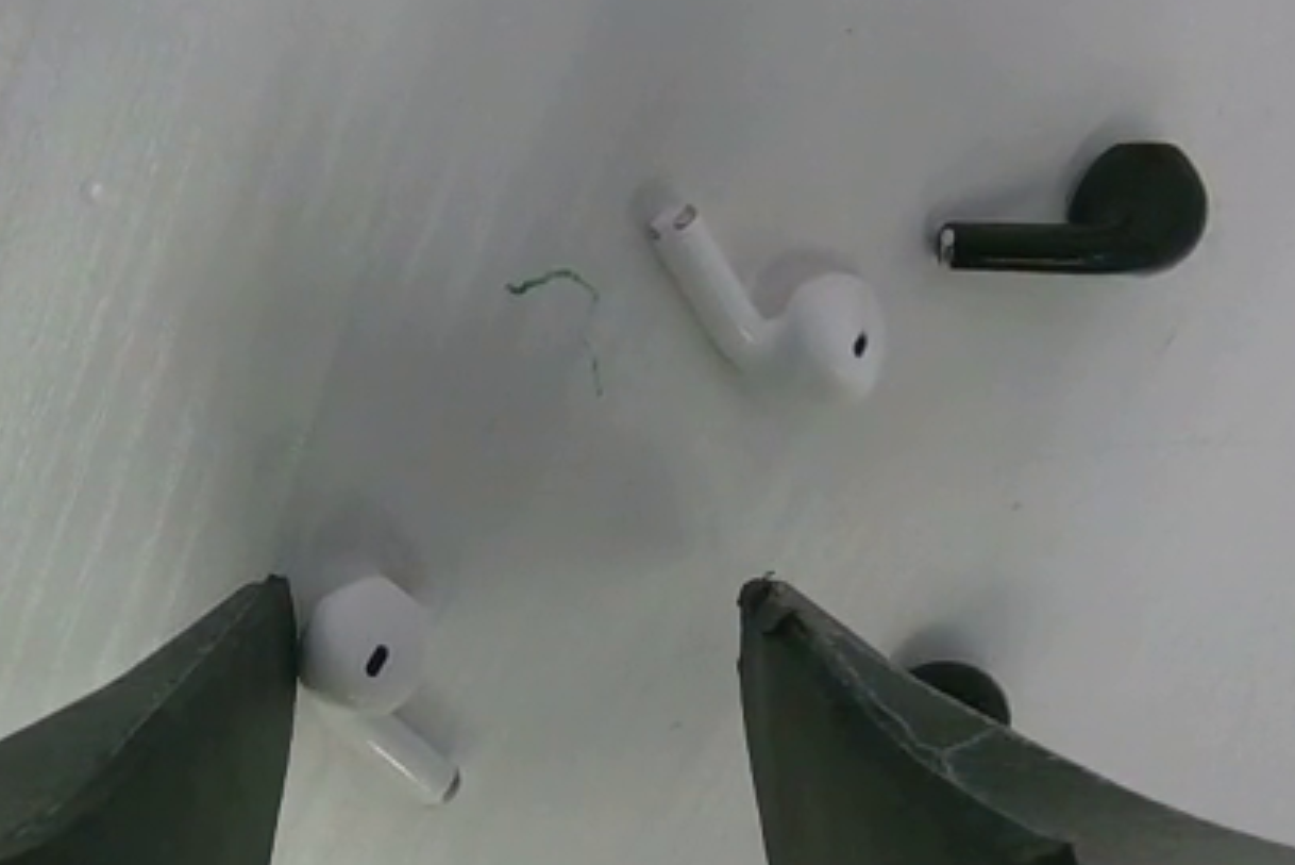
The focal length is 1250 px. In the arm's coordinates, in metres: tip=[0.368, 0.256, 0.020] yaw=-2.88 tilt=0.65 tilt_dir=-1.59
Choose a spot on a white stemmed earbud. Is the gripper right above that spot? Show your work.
White stemmed earbud: pixel (365, 633)
Where the gripper would land: (504, 581)
Error right in the image ~ -0.018 m
Error up in the image ~ -0.004 m
Image right, in the arm's axes = (cos(yaw), sin(yaw)) = (cos(-2.88), sin(-2.88)) = (-0.966, -0.259)
Image up, in the arm's axes = (-sin(yaw), cos(yaw)) = (0.259, -0.966)
Move = error right * image right + error up * image up = -0.018 * (-0.966, -0.259) + (-0.004) * (0.259, -0.966) = (0.016, 0.009) m
New position = tip + move = (0.368, 0.256) + (0.016, 0.009) = (0.384, 0.265) m
Distance to move = sqrt(0.016**2 + 0.009**2) = 0.018 m
Lined up (within 0.02 m)? 0.018 < 0.02, so yes
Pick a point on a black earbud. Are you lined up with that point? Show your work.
Black earbud: pixel (1140, 202)
Where the gripper would land: (504, 581)
Error right in the image ~ 0.077 m
Error up in the image ~ 0.047 m
Image right, in the arm's axes = (cos(yaw), sin(yaw)) = (cos(-2.88), sin(-2.88)) = (-0.966, -0.259)
Image up, in the arm's axes = (-sin(yaw), cos(yaw)) = (0.259, -0.966)
Move = error right * image right + error up * image up = 0.077 * (-0.966, -0.259) + 0.047 * (0.259, -0.966) = (-0.062, -0.065) m
New position = tip + move = (0.368, 0.256) + (-0.062, -0.065) = (0.306, 0.191) m
Distance to move = sqrt((-0.062)**2 + (-0.065)**2) = 0.090 m
Lined up (within 0.02 m)? 0.090 >= 0.02, so no
